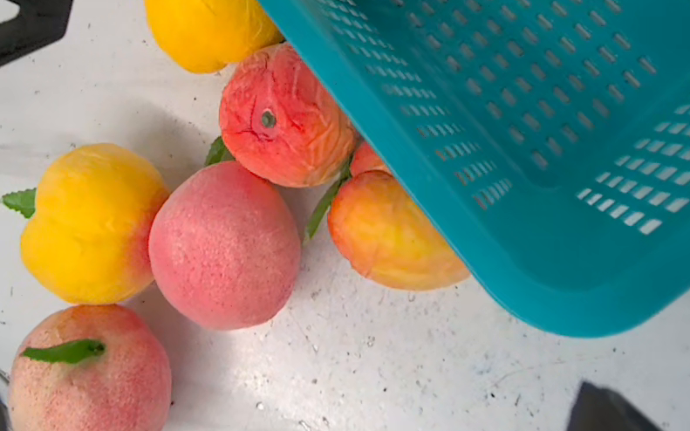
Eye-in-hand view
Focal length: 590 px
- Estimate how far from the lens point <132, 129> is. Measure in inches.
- 14.0 inches.
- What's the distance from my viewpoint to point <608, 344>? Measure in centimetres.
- 29.3 centimetres.
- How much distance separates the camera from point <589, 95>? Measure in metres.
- 0.289 metres.
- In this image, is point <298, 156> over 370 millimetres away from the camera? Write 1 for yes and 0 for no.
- 0
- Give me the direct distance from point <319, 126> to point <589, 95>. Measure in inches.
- 5.3 inches.
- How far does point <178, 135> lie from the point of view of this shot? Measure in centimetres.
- 34.8 centimetres.
